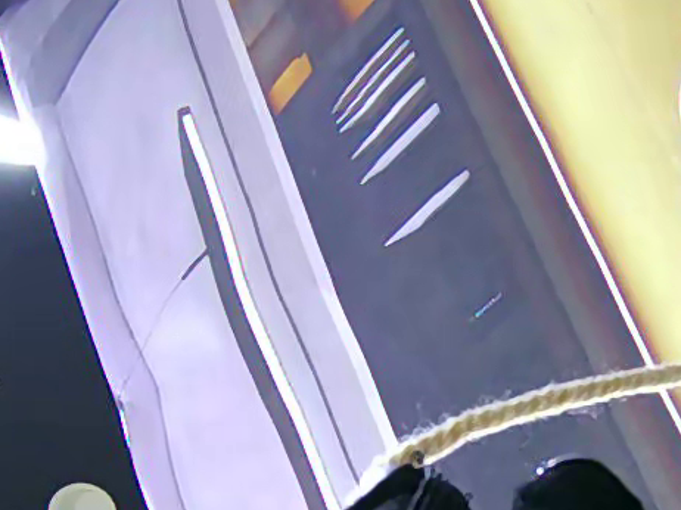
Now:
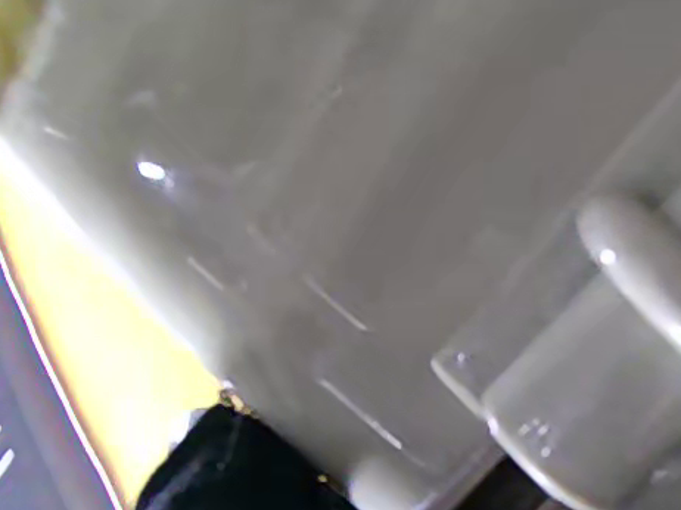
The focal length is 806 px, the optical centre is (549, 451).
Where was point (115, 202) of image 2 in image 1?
out of view
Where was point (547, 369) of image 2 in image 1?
out of view
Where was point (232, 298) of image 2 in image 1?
out of view
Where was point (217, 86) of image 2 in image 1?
out of view
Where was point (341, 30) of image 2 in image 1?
out of view
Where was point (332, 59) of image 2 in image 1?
out of view
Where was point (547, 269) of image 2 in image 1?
out of view
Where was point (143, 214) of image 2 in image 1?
out of view
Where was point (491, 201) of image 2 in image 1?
out of view
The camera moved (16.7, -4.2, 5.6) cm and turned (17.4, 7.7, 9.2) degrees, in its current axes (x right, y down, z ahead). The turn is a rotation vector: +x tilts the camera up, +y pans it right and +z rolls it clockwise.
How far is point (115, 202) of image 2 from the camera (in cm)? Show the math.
In image 1: out of view, so can't triangulate
Depth by eye: about 7.3 cm
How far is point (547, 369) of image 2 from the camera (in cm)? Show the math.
In image 1: out of view, so can't triangulate
Depth by eye: about 6.8 cm
